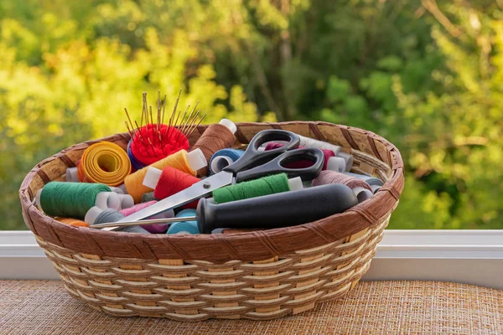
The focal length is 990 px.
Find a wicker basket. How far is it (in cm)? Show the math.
Location: (220, 259)
Opposite edges: (56, 269), (385, 225)
Size in the image = sqrt((385 - 56)^2 + (269 - 225)^2) = 332 px
Physical size ≈ 22.7 cm
Depth = focal length * physical size / size in the image = 990 * 22.7 / 332 = 67.7 cm
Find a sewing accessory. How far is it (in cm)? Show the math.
Location: (267, 212)
Opposite edges: (94, 227), (355, 199)
Size in the image = sqrt((355 - 94)^2 + (227 - 199)^2) = 262 px
Physical size ≈ 17.8 cm
Depth = focal length * physical size / size in the image = 990 * 17.8 / 262 = 67.3 cm
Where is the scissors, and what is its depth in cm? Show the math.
Location: (244, 171)
Opposite edges: (103, 228), (318, 149)
Size in the image = sqrt((318 - 103)^2 + (228 - 149)^2) = 229 px
Physical size ≈ 17.6 cm
Depth = focal length * physical size / size in the image = 990 * 17.6 / 229 = 76.1 cm
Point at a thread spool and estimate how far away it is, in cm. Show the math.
Location: (257, 188)
Opposite edges: (213, 196), (301, 180)
Size in the image = sqrt((301 - 213)^2 + (196 - 180)^2) = 89 px
Physical size ≈ 6.4 cm
Depth = focal length * physical size / size in the image = 990 * 6.4 / 89 = 71.2 cm
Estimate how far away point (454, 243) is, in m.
0.815
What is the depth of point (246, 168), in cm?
77.5
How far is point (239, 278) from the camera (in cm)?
66.8
